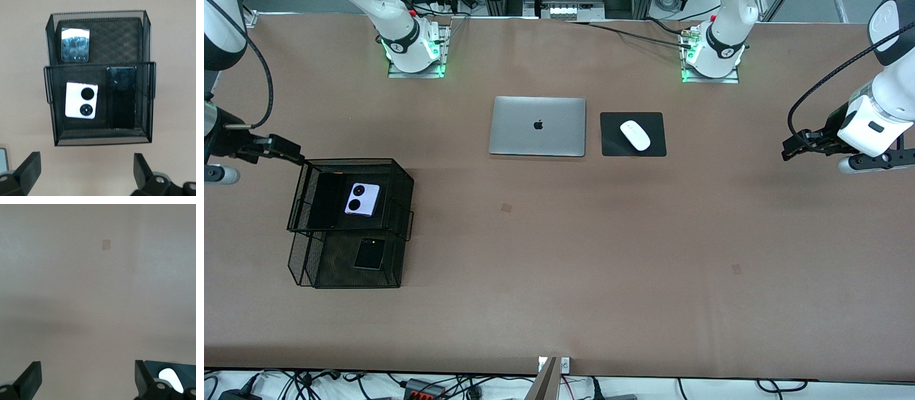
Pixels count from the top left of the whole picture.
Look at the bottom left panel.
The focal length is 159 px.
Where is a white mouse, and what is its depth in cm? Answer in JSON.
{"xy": [170, 377], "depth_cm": 51.9}
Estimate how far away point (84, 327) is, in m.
0.51
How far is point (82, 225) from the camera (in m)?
0.46
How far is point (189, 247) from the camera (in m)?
0.47
